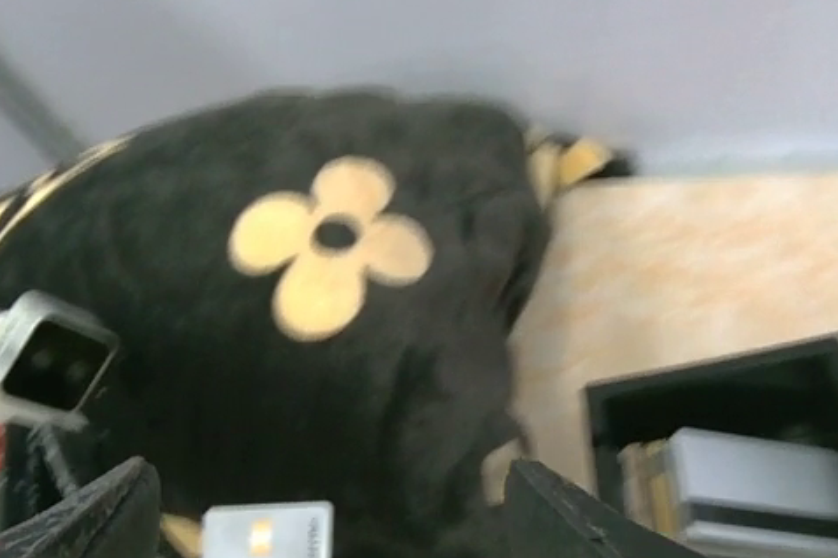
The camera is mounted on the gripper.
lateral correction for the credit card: Left
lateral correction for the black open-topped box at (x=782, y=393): Right
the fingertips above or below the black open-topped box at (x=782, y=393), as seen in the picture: Below
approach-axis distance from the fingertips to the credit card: 0.038 meters
